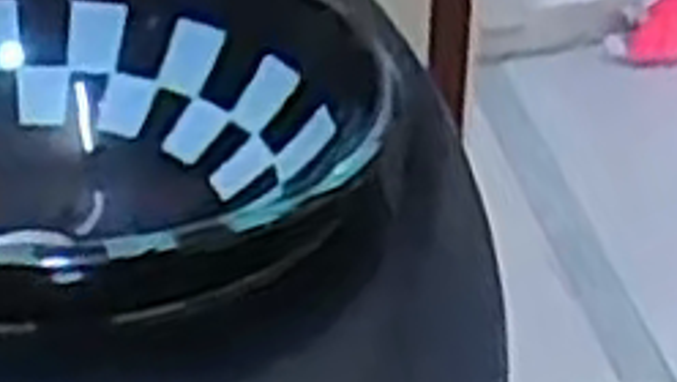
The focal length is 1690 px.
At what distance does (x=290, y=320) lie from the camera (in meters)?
0.852

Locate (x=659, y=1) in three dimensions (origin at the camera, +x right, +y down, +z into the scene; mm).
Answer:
(468, -278, 2530)

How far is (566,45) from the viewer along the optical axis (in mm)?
2455

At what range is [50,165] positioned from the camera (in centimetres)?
100.9

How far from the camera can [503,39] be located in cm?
242.8

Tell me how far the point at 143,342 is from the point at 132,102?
281mm

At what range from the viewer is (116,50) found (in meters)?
1.056

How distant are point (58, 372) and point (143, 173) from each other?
0.774ft

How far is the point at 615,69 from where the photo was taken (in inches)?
97.66

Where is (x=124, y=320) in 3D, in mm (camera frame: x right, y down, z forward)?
(-103, 62, 808)

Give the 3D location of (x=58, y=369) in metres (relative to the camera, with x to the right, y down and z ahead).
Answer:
(-0.132, 0.084, 0.791)

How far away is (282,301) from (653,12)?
1.755 meters

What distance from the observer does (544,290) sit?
7.611ft

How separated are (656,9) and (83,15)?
158.4 centimetres

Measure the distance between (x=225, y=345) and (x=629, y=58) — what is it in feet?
5.761

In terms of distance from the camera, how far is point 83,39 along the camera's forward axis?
3.466 feet

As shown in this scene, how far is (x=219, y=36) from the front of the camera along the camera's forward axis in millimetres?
1054
